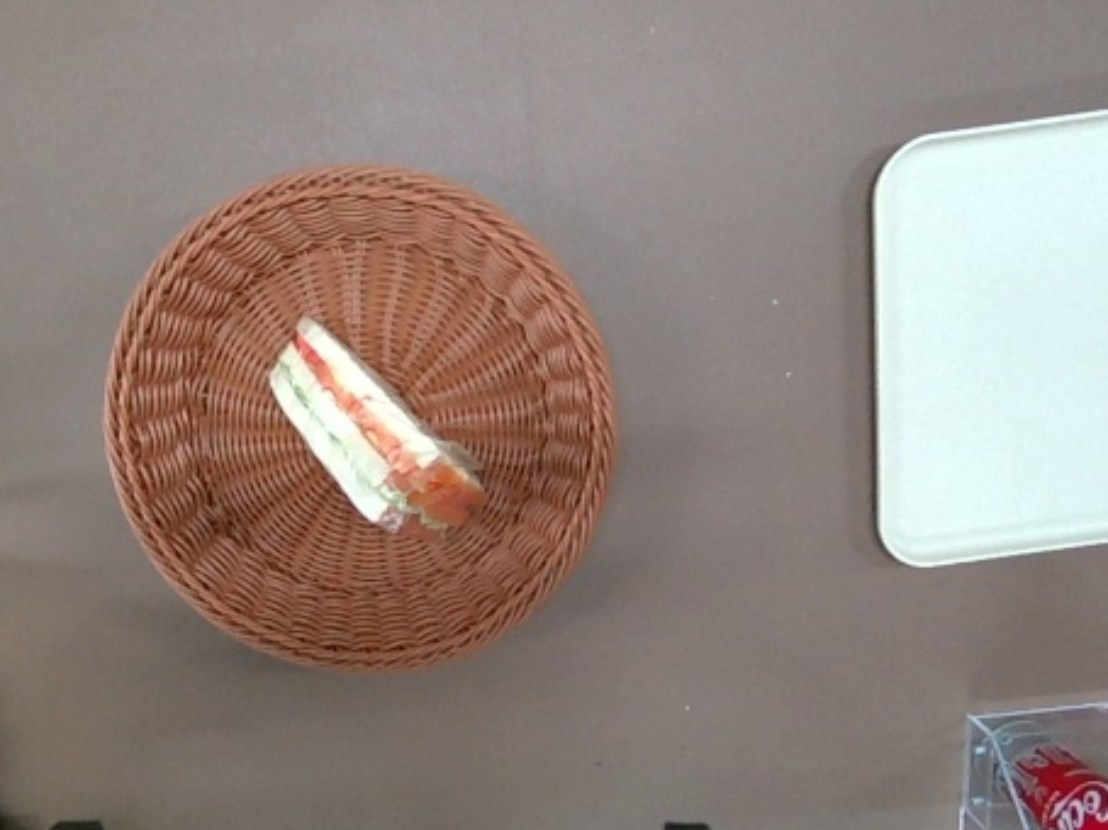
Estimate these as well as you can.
> narrower than 50 centimetres, the round reddish-brown basket?
a: No
b: Yes
b: Yes
> Between the sandwich and the cream tray, which is further from where the shot was taken?
a: the cream tray
b: the sandwich
a: the cream tray
